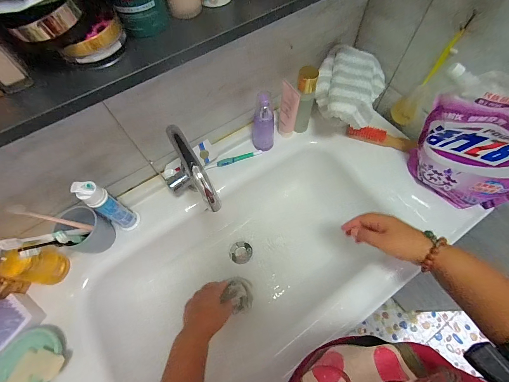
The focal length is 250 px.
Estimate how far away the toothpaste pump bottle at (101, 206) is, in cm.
49.5
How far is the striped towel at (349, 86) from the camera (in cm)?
58.1
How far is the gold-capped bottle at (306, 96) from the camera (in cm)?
58.3
